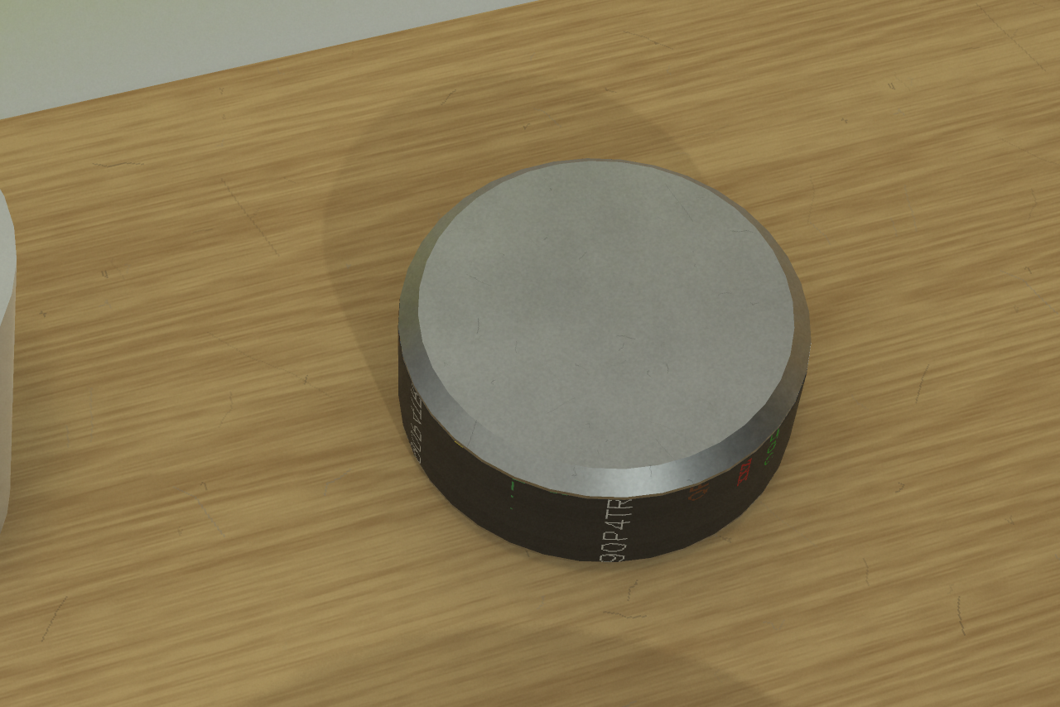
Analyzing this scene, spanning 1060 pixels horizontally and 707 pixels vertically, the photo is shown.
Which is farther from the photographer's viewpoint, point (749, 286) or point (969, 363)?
point (969, 363)

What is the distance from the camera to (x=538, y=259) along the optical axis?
46.5 centimetres

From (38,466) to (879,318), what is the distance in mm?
187

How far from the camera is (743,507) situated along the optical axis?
0.465m

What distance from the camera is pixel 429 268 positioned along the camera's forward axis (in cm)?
46.2

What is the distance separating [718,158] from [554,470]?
0.119m

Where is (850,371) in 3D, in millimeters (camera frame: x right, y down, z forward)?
(71, 4, 495)

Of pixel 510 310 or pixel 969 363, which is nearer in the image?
pixel 510 310

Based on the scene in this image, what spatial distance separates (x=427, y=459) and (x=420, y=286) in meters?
0.036

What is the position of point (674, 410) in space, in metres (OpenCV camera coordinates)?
(0.029, 0.011, 0.445)

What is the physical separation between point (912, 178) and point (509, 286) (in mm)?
118

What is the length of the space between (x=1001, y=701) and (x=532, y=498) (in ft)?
0.339

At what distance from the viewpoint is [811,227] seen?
1.696 ft

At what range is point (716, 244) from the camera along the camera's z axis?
0.469 metres

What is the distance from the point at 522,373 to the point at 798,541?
0.071 metres

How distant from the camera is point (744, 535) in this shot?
470 mm

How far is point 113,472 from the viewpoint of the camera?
47.2 centimetres

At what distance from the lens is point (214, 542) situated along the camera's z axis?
0.464 meters

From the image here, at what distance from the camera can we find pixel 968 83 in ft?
1.784

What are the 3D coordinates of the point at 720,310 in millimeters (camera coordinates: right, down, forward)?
(39, -9, 459)
